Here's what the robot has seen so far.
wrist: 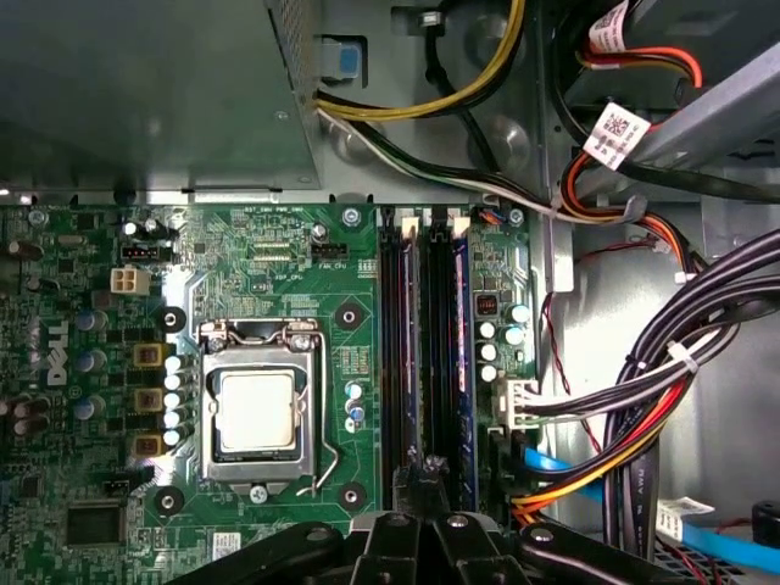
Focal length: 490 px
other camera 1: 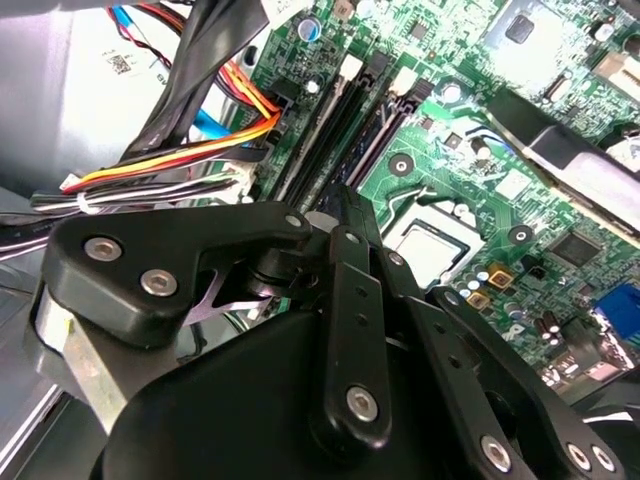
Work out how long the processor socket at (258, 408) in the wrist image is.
Roughly 2.6 inches.
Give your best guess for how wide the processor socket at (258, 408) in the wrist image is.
Around 1.8 inches across.
